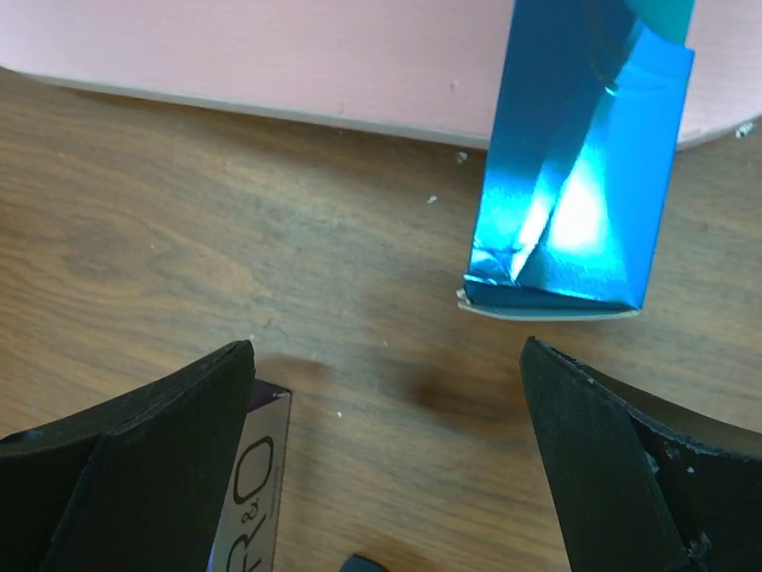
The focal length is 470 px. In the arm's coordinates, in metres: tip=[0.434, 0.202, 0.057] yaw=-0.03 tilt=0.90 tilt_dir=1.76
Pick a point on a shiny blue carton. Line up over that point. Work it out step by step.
Shiny blue carton: at (597, 72)
Going straight down, the gripper lands at: (414, 336)
Error right in the picture: about 0.057 m
Error up in the picture: about 0.065 m
Picture right, in the arm's axes = (cos(yaw), sin(yaw)) = (cos(-0.03), sin(-0.03)) = (1.000, -0.030)
Picture up, in the arm's axes = (-sin(yaw), cos(yaw)) = (0.030, 1.000)
Move = error right * picture right + error up * picture up = 0.057 * (1.000, -0.030) + 0.065 * (0.030, 1.000) = (0.059, 0.063) m
Target = tip + move = (0.434, 0.202) + (0.059, 0.063) = (0.493, 0.265) m
Distance to move = sqrt(0.059^2 + 0.063^2) = 0.086 m
Lined up already (within 0.02 m)? 0.086 >= 0.02, so no
